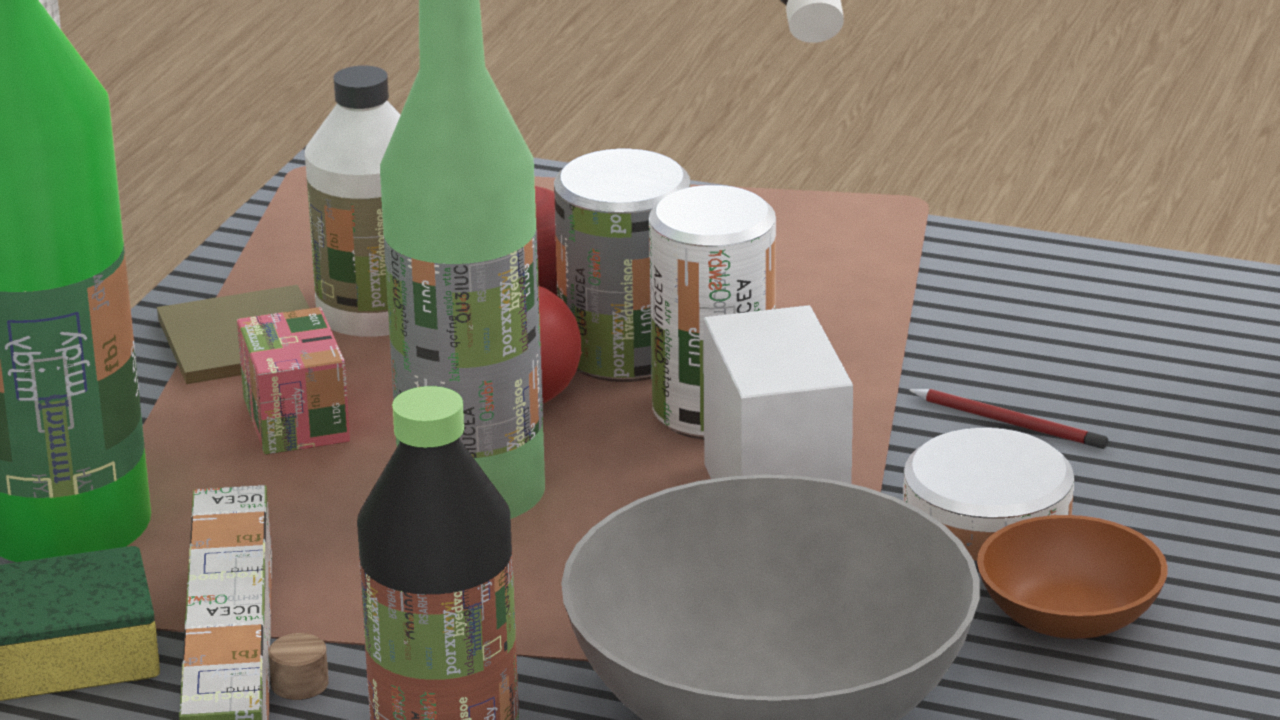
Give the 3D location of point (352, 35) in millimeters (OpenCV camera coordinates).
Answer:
(-331, -373, 3776)

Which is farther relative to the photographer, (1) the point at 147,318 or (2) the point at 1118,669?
(1) the point at 147,318

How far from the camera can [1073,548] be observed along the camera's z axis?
5.310 ft

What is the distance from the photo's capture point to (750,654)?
5.115ft

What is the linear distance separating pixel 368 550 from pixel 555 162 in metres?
0.673

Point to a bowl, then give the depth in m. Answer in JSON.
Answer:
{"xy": [770, 601], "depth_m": 1.577}

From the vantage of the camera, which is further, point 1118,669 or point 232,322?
point 232,322

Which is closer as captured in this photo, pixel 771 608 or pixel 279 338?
pixel 771 608

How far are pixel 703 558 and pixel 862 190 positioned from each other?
1849 mm

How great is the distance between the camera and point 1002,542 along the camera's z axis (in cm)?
160.7

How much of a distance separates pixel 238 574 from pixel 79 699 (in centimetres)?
9.4

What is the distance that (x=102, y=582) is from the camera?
1.563 meters

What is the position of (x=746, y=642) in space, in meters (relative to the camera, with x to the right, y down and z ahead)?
(0.051, 0.135, 1.565)

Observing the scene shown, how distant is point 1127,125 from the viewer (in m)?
3.525

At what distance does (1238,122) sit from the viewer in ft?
11.571

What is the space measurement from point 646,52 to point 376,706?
231.8 centimetres

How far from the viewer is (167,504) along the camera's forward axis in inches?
66.80

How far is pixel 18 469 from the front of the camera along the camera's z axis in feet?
5.316
